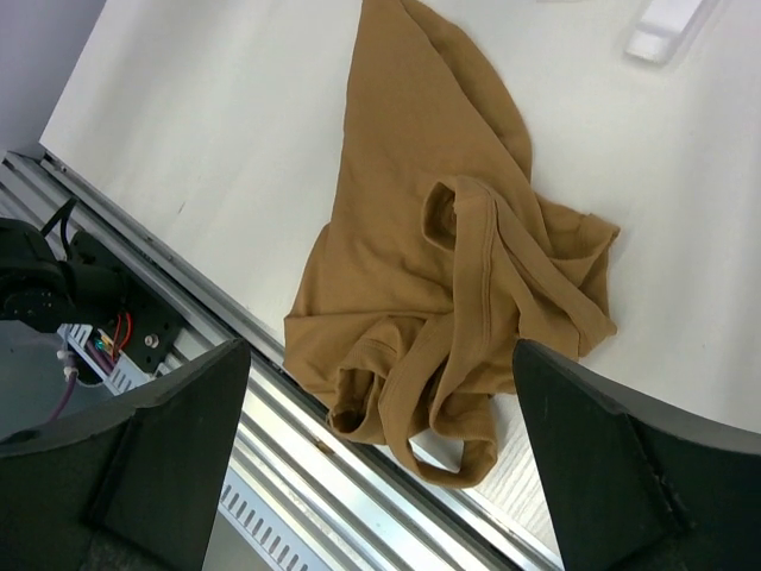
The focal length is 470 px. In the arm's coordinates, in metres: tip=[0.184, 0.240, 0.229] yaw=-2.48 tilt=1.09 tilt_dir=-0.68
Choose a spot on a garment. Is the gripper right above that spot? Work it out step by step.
Garment: pixel (442, 262)
Going straight down, the gripper lands at: (494, 361)
Offset right in the image ≈ -0.039 m
Offset up in the image ≈ 0.076 m
Image right, in the arm's axes = (cos(yaw), sin(yaw)) = (cos(-2.48), sin(-2.48)) = (-0.789, -0.614)
Image up, in the arm's axes = (-sin(yaw), cos(yaw)) = (0.614, -0.789)
Move = offset right · image right + offset up · image up = -0.039 · (-0.789, -0.614) + 0.076 · (0.614, -0.789) = (0.077, -0.036) m
New position = tip + move = (0.184, 0.240) + (0.077, -0.036) = (0.261, 0.204) m
Distance to move = √(0.077² + (-0.036)²) = 0.085 m
Lined up (within 0.02 m)? 0.085 ≥ 0.02, so no
